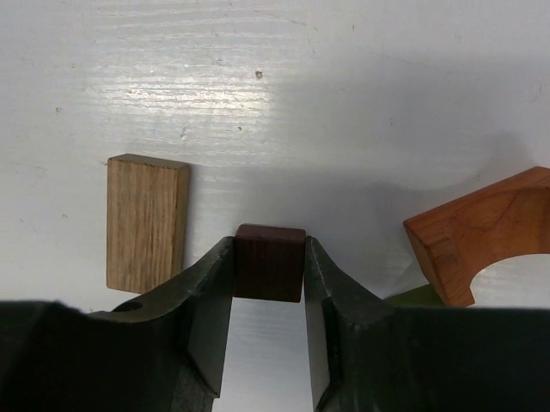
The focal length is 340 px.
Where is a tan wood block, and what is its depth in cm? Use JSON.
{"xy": [148, 188], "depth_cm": 13.6}
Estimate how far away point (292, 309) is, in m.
0.162
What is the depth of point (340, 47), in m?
0.131
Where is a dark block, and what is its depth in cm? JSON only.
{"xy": [270, 253], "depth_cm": 14.0}
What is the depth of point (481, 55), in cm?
12.9
